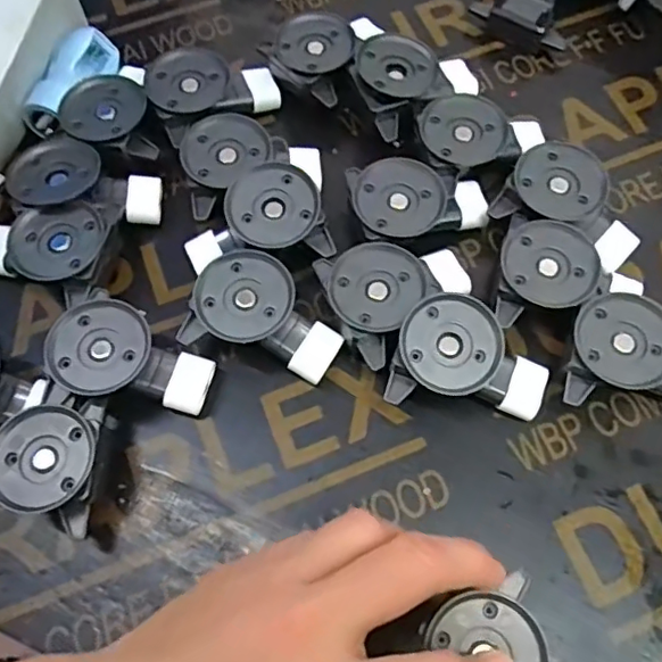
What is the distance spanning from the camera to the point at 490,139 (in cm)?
31.3

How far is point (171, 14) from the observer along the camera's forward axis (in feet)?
1.284

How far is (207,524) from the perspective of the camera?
265mm

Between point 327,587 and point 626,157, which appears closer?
point 327,587

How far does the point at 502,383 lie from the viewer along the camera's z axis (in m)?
0.273

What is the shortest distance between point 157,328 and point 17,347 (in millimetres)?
66

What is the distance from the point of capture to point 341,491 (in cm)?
26.9

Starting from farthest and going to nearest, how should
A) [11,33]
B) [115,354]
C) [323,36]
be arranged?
[323,36] → [11,33] → [115,354]

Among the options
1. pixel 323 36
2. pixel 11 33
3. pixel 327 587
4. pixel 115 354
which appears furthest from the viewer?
pixel 323 36

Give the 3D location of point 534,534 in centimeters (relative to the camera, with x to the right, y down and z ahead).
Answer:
(8.4, 8.4, 25.9)

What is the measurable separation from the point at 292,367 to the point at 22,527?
13.2 cm

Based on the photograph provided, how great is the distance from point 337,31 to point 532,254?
0.541ft

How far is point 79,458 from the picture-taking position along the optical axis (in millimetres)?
253

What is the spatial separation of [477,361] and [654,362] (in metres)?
0.073

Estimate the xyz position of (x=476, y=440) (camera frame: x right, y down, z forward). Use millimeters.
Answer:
(64, 48, 276)

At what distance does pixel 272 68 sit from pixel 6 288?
178 mm

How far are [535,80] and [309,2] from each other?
0.143 metres

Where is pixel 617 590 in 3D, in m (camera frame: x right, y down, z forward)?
(0.114, 0.104, 0.247)

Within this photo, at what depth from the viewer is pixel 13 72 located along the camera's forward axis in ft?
1.013

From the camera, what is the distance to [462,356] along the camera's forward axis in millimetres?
265

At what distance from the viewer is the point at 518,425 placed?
27.7 cm

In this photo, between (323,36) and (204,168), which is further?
(323,36)

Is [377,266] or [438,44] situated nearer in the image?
[377,266]
